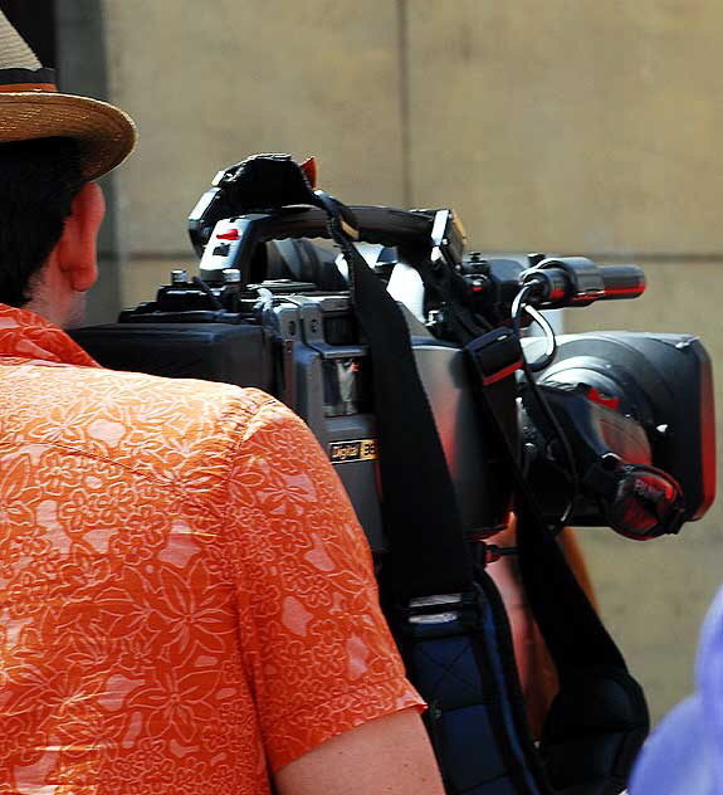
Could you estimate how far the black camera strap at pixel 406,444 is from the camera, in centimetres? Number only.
150.1

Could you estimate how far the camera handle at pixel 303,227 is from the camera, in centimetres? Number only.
160.5

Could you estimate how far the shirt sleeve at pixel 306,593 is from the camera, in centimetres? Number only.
126.7

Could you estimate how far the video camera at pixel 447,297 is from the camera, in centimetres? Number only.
165.9

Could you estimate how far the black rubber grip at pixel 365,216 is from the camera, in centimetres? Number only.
161.9

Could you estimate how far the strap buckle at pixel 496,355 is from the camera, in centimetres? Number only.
159.5

